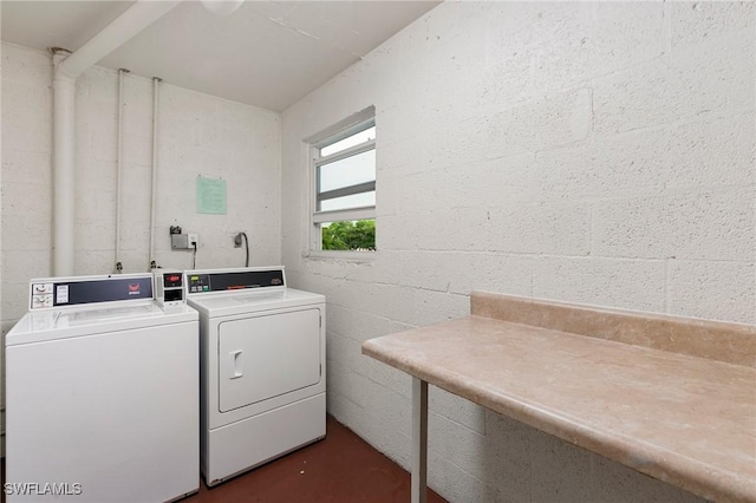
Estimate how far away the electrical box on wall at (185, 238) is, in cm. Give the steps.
Endpoints: (170, 237), (198, 237)
Physical size ~ 21.1 cm
Size in pixels = 198 - 170 = 28 px
Focal length ~ 340 px
Depth = focal length * physical size / size in pixels = 340 * 21.1 / 28 = 256.2 cm
